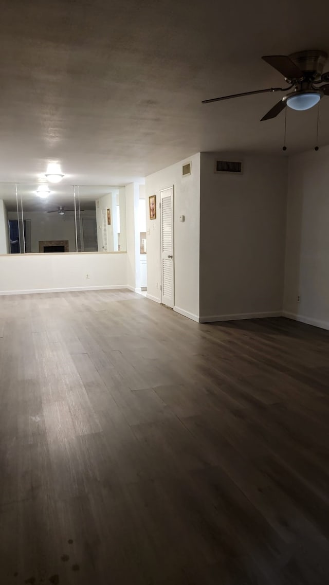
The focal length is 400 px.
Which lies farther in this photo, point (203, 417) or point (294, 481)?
point (203, 417)

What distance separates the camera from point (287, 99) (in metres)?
2.60

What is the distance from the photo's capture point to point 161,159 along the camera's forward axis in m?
5.83

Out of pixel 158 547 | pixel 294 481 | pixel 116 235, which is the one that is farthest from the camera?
pixel 116 235

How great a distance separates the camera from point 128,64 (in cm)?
253

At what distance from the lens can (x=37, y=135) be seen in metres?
4.28

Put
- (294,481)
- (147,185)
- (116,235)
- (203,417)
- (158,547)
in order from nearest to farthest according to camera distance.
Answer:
(158,547)
(294,481)
(203,417)
(147,185)
(116,235)

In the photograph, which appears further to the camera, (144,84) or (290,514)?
(144,84)

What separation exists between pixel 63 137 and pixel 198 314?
2900 millimetres

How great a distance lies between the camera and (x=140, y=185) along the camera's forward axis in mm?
8703

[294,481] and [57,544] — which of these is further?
[294,481]

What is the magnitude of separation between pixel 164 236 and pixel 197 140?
7.68 ft

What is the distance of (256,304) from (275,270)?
0.59 m

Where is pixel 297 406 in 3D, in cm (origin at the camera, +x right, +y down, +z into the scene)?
(99, 84, 293)

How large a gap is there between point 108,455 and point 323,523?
1168 mm

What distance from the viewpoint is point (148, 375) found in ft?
11.8

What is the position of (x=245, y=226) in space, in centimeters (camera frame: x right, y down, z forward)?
(117, -95, 573)

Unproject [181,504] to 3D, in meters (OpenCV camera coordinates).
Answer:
(0.08, 1.01, 1.89)

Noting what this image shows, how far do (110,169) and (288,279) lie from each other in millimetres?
3420

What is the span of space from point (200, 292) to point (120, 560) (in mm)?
4256

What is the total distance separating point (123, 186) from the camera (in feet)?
29.6

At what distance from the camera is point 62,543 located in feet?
5.40

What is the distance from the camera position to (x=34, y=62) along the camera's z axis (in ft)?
8.16
